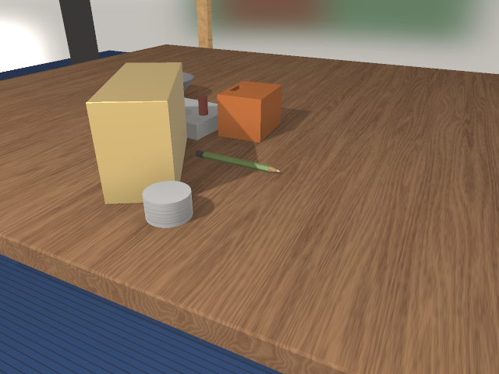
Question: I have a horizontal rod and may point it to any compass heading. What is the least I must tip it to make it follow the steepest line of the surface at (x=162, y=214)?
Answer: 90 deg.

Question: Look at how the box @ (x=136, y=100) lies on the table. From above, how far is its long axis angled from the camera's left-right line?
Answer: 85 deg.

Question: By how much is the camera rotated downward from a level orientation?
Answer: 28 deg.

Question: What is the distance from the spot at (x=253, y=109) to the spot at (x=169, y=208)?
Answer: 257 mm.

